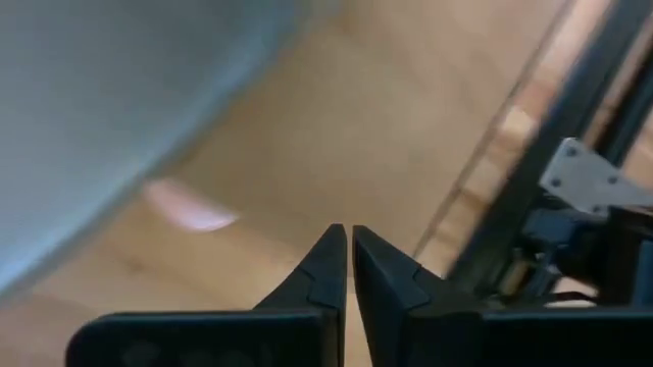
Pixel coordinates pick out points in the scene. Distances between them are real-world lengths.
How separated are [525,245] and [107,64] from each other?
358mm

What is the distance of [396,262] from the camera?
7.8 cm

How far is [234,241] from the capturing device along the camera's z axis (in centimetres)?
26.2

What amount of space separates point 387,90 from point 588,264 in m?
0.198

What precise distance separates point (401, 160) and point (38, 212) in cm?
27.5

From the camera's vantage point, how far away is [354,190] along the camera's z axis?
275 millimetres

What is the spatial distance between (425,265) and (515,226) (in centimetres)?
8.9

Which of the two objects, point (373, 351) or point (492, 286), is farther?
point (492, 286)

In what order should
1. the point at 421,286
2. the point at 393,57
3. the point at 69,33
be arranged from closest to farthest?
the point at 421,286 → the point at 69,33 → the point at 393,57

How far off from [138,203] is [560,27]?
38.2 cm

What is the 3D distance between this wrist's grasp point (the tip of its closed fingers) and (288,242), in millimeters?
167

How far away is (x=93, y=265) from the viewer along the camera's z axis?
0.246 m

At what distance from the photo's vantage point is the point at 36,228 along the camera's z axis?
0.776ft

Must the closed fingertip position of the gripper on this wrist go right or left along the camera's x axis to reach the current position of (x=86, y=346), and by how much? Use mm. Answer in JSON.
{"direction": "left", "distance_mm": 36}

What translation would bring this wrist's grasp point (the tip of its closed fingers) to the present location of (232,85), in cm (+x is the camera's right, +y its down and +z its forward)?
(-7.6, -8.7, 12.3)

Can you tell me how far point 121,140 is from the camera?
233 millimetres

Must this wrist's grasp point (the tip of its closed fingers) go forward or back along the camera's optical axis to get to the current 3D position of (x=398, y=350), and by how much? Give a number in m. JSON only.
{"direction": "back", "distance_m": 0.046}

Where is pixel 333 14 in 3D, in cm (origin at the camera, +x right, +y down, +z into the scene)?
(0.6, -13.1, 25.8)

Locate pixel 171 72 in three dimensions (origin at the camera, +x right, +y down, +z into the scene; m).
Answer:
(-0.107, -0.077, 0.231)

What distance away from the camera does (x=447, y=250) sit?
11.63 inches

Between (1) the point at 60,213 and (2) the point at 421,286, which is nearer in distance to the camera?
(2) the point at 421,286

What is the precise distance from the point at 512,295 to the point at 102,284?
0.343 meters

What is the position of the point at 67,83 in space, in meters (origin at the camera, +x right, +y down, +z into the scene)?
(-0.174, -0.068, 0.222)

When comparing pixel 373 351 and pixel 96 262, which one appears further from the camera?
pixel 96 262

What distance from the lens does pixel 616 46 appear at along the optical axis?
0.977 ft

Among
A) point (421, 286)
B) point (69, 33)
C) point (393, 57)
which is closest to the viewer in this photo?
point (421, 286)

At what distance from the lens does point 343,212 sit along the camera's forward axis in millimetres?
275
